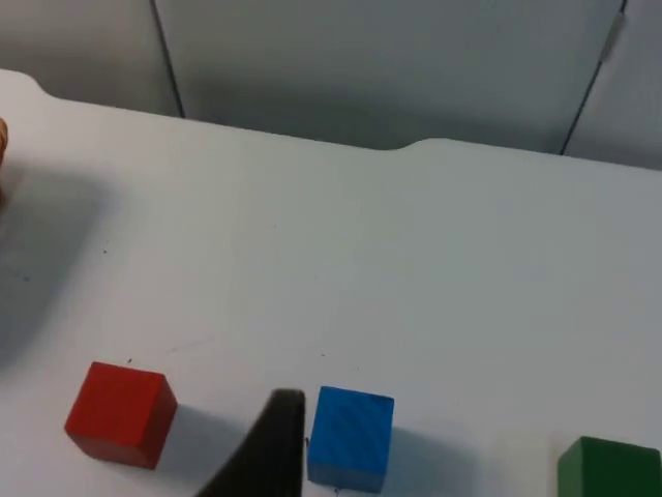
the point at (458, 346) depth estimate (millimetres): 488
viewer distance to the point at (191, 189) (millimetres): 578
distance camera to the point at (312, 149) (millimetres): 611
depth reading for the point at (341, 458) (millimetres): 386
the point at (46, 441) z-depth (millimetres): 441
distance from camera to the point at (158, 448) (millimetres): 431
